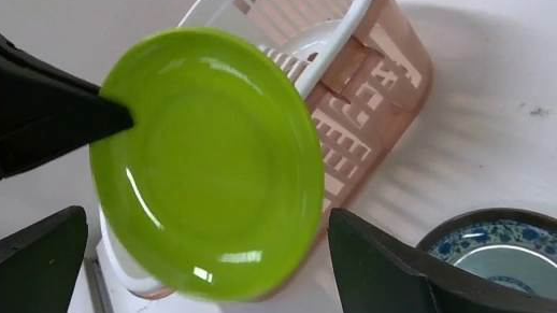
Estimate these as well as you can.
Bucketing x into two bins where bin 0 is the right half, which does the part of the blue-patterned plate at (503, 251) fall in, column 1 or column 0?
column 0
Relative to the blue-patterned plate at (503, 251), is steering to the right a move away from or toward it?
toward
